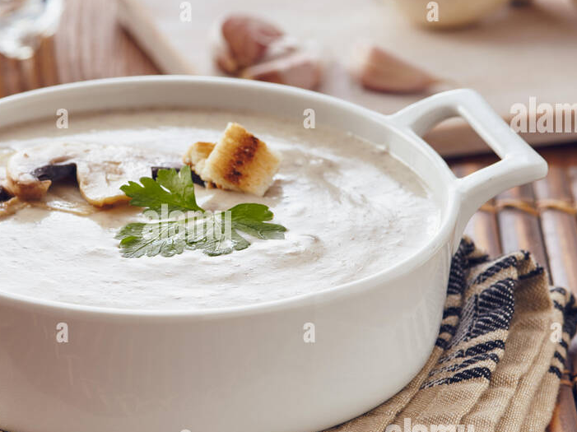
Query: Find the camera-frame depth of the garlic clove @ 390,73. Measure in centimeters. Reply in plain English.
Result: The garlic clove @ 390,73 appears at a camera distance of 71.1 cm.
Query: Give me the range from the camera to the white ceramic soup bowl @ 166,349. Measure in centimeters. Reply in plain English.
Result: The white ceramic soup bowl @ 166,349 lies at roughly 47.8 cm from the camera.
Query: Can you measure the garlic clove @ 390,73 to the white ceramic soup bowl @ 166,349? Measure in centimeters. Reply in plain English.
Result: The real-world distance between the garlic clove @ 390,73 and the white ceramic soup bowl @ 166,349 is approximately 26.4 cm.
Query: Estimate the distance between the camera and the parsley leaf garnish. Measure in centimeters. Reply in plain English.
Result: From the viewpoint of this photo, the parsley leaf garnish is 53.3 cm away.
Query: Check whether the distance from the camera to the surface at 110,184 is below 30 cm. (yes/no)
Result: No
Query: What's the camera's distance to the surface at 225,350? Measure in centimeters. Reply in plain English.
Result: From the viewpoint of this photo, the surface at 225,350 is 47.9 cm away.
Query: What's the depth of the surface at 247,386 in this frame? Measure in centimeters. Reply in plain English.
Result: The distance from the camera to the surface at 247,386 comes out to 48.7 cm.
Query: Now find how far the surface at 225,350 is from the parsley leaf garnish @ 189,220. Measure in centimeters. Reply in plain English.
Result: Taking depth into account, the parsley leaf garnish @ 189,220 and the surface at 225,350 are 6.4 cm apart.
